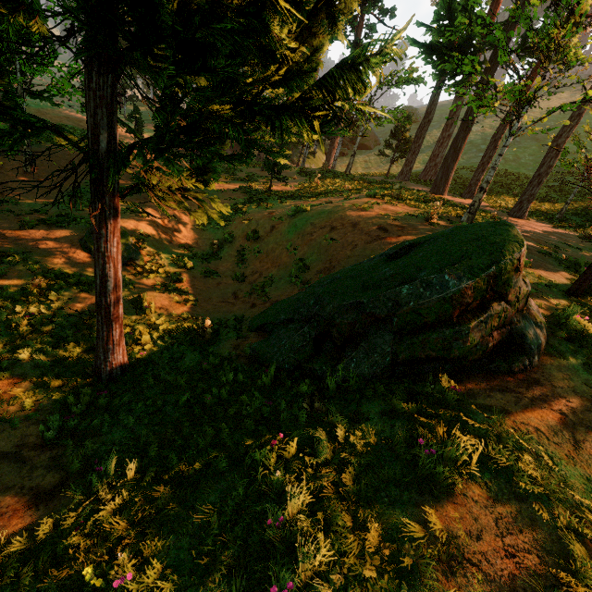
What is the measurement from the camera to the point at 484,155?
19.5m

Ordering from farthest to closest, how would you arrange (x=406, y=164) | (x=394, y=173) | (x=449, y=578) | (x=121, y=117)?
(x=121, y=117) → (x=394, y=173) → (x=406, y=164) → (x=449, y=578)

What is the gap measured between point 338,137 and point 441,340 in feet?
104

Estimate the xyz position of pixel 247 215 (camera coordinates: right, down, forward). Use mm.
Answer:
(-2479, -4131, 15109)

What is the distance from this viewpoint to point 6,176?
13.8 m

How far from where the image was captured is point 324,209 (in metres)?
12.3

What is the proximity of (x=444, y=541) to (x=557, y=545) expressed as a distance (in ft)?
3.50

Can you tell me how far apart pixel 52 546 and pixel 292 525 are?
8.87 feet

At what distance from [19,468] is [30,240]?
8762 millimetres

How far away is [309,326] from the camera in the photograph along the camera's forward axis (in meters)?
5.90

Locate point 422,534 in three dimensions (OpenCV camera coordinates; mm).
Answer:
(1259, 2375, 2951)

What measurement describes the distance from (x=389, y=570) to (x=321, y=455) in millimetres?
1243

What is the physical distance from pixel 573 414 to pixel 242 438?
4.69 m

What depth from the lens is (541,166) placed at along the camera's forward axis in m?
15.3

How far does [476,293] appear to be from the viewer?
4297mm

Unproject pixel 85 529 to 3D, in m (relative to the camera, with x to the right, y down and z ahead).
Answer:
(-2.45, 2.72, 3.45)

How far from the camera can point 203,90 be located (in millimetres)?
3549

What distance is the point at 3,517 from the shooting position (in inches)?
146

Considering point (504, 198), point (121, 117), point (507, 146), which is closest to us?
point (507, 146)

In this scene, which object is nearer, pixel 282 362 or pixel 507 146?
pixel 282 362

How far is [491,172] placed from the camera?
36.0 feet

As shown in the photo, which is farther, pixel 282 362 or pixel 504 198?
pixel 504 198

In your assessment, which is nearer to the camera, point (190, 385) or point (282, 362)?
point (282, 362)
